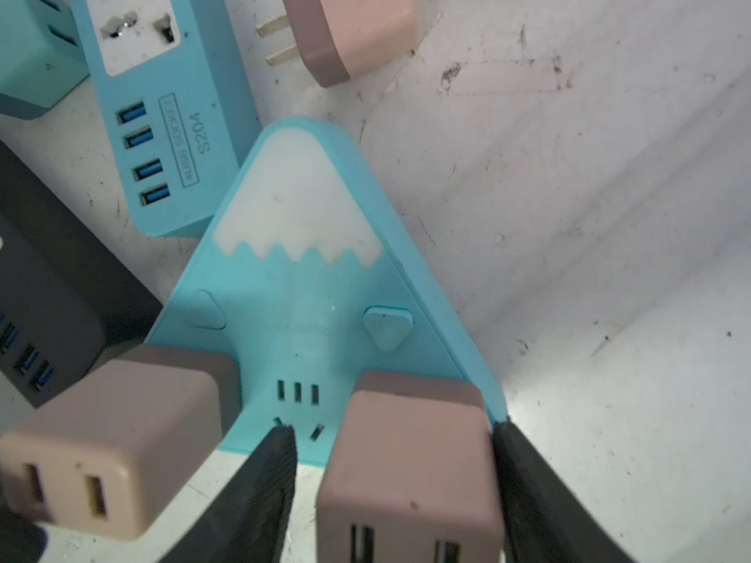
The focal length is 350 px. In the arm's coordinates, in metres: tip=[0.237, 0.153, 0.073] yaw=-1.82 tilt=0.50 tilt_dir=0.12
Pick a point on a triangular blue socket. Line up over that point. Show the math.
Triangular blue socket: pixel (307, 291)
Spot straight below the gripper: (385, 441)
Error right in the picture ≈ -0.029 m
Error up in the picture ≈ 0.035 m
Picture right, in the arm's axes = (cos(yaw), sin(yaw)) = (cos(-1.82), sin(-1.82)) = (-0.247, -0.969)
Picture up, in the arm's axes = (-sin(yaw), cos(yaw)) = (0.969, -0.247)
Move = error right × picture right + error up × picture up = -0.029 × (-0.247, -0.969) + 0.035 × (0.969, -0.247) = (0.041, 0.019) m
Goal = tip + move = (0.237, 0.153) + (0.041, 0.019) = (0.278, 0.172) m
Length of the move = √(0.041² + 0.019²) = 0.045 m
Lined up already (within 0.02 m)? 0.045 ≥ 0.02, so no
